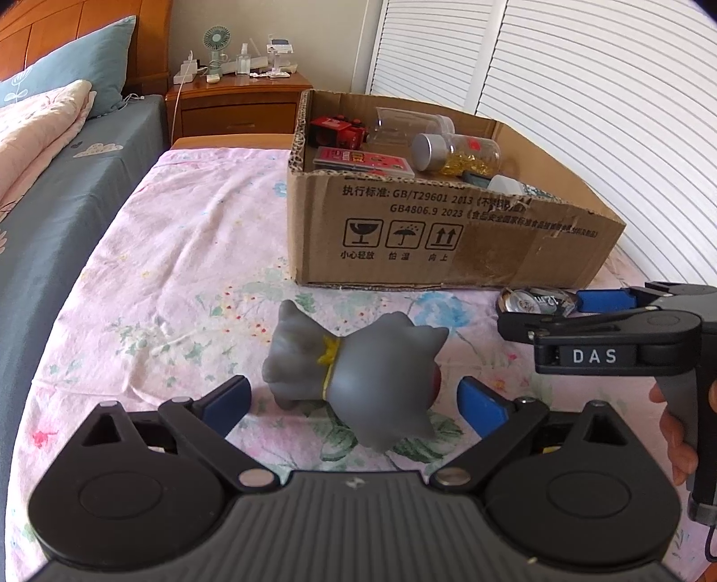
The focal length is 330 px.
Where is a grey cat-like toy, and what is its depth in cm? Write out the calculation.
Location: (359, 367)
Endpoints: (263, 362), (439, 389)
Size in pixels = √((439 − 263)² + (389 − 362)²) = 178 px
Actual size ≈ 7.1 cm
Distance = focal length × actual size / size in pixels = 330 × 7.1 / 178 = 13.2 cm
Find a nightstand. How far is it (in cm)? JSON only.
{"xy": [238, 103], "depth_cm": 85.9}
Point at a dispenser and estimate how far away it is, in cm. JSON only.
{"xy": [531, 301], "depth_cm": 21.2}
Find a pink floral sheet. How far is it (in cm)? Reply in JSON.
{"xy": [188, 251], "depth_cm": 21.2}
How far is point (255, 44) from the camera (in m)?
1.003
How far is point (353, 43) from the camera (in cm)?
112.5
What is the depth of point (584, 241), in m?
0.200
